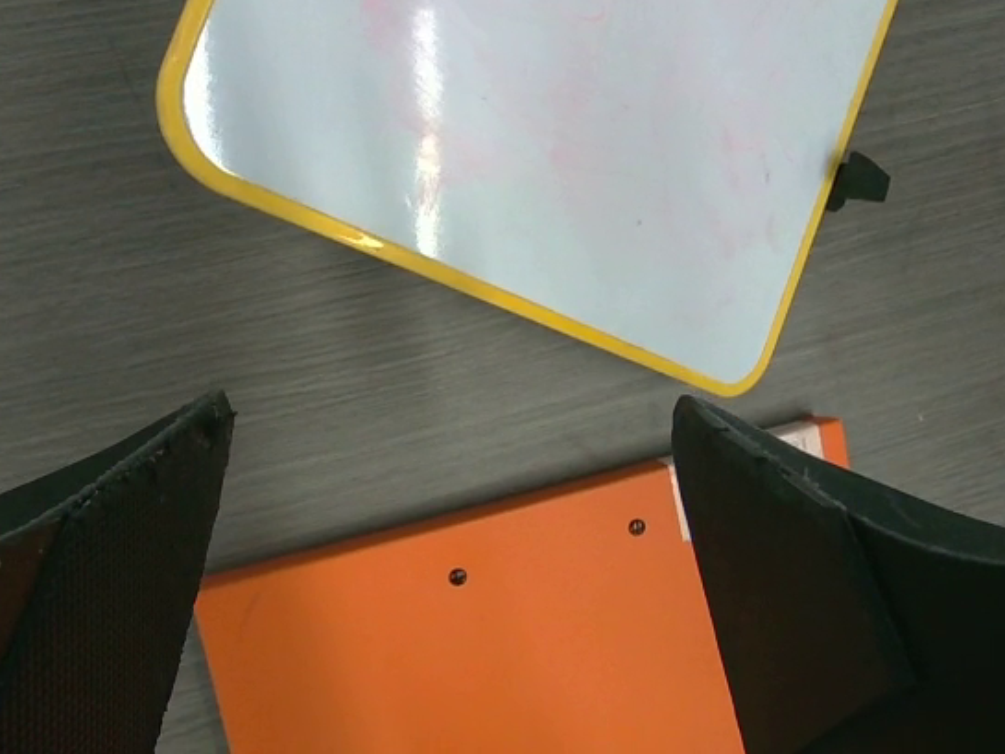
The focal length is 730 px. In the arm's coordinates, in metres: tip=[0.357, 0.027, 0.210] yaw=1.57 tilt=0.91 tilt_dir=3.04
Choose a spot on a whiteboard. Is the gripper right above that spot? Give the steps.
Whiteboard: pixel (567, 93)
Where the gripper would land: (407, 366)
Error right in the image: about 0.049 m
Error up in the image: about 0.099 m
Image right, in the arm's axes = (cos(yaw), sin(yaw)) = (cos(1.57), sin(1.57)) = (0.001, 1.000)
Image up, in the arm's axes = (-sin(yaw), cos(yaw)) = (-1.000, 0.001)
Move = error right * image right + error up * image up = 0.049 * (0.001, 1.000) + 0.099 * (-1.000, 0.001) = (-0.099, 0.049) m
Goal = tip + move = (0.357, 0.027) + (-0.099, 0.049) = (0.258, 0.076) m
Length of the move = sqrt((-0.099)^2 + 0.049^2) = 0.110 m
Lined up (within 0.02 m)? 0.110 >= 0.02, so no
